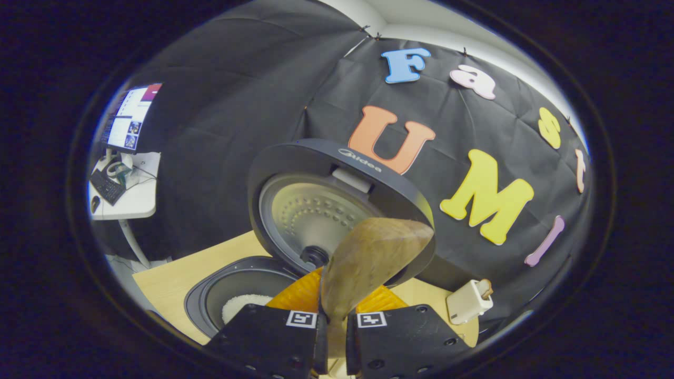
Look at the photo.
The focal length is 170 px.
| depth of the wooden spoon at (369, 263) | 0.070 metres |
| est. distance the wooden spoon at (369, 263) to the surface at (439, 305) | 0.735 metres |
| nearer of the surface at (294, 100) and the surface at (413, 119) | The surface at (413, 119) |
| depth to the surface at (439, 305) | 0.490 metres |
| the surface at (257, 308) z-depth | 0.069 metres |
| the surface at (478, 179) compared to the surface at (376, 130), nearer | The surface at (478, 179) |
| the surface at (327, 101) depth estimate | 0.732 metres |
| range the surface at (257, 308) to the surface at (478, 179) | 0.738 metres |
